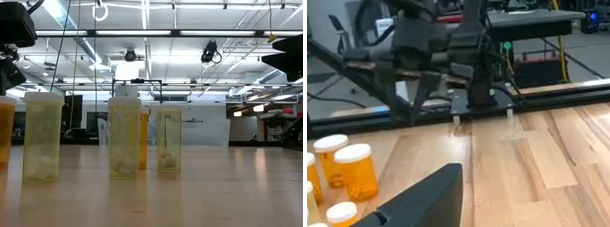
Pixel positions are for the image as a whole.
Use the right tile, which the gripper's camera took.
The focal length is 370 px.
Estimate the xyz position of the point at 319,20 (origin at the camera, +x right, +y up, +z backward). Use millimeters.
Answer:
(-1786, 1222, -5176)

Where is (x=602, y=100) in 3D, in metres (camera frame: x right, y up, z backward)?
(0.311, 0.028, -0.764)

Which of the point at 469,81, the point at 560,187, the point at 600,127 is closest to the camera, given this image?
the point at 560,187

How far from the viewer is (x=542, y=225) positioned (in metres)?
0.401

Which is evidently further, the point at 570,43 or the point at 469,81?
the point at 570,43

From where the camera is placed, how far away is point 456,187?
0.308 ft

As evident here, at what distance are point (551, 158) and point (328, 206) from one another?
0.314 meters

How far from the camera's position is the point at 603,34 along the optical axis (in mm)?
4989

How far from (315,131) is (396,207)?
29.76 inches

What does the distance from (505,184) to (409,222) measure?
437 mm

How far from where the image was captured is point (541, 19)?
4.147 ft

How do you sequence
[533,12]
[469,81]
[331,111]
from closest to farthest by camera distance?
[469,81]
[331,111]
[533,12]

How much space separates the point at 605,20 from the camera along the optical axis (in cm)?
480.7

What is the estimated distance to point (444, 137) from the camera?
0.691m

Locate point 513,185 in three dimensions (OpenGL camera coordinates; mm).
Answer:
(75, -97, -491)

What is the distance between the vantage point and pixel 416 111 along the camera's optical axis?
22.33 inches

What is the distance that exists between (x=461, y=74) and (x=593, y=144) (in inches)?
9.29

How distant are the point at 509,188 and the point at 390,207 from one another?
425mm

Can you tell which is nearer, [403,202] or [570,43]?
[403,202]

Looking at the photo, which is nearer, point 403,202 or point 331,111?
point 403,202

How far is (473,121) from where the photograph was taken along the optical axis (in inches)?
29.56

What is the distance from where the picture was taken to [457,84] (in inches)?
23.27

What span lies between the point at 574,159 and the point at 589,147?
1.72 inches
